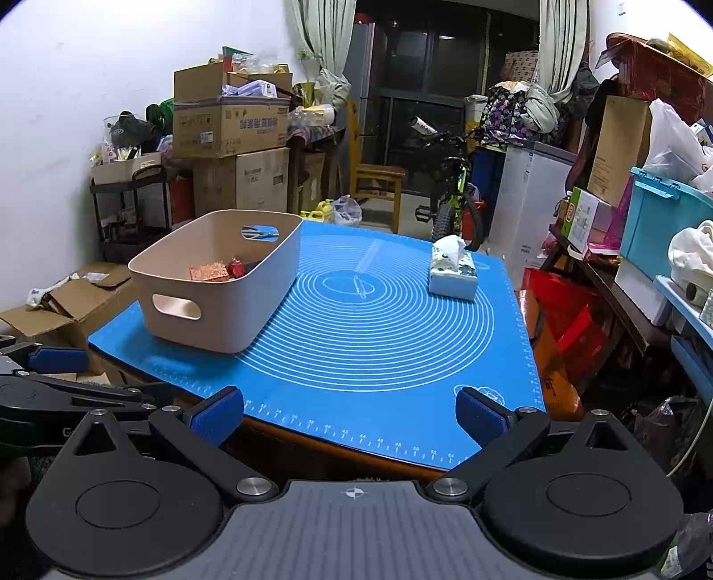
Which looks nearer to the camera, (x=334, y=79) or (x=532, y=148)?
(x=532, y=148)

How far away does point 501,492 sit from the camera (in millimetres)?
52

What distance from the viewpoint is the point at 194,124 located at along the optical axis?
0.968m

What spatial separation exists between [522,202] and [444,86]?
2.017m

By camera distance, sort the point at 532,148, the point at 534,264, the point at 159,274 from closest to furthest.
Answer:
1. the point at 159,274
2. the point at 532,148
3. the point at 534,264

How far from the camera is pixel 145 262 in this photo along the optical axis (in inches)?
16.63

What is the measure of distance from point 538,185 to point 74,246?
214.2 cm

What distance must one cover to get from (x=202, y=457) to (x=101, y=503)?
0.027 m

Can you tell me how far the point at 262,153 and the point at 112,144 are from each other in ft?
2.124

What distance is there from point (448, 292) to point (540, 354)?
1.337 ft

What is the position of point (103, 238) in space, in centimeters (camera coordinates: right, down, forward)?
(-108.8, -32.9, 110.8)

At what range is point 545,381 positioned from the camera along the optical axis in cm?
79.1

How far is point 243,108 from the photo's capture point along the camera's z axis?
100.3 centimetres

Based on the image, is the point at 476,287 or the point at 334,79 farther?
the point at 334,79

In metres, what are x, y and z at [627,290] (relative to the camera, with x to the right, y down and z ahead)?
(0.776, -0.067, 0.710)

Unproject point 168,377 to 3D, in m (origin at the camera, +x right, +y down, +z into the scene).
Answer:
(-0.238, 0.081, 0.373)

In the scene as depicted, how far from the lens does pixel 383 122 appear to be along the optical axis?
2922 millimetres

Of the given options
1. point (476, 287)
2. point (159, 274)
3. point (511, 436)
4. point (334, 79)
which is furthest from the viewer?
point (334, 79)

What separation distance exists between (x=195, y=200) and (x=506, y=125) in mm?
1975

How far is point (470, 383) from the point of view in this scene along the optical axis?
0.418 meters

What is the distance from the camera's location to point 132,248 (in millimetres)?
1074

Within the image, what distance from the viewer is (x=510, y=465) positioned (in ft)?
0.210

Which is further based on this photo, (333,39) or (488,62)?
(488,62)
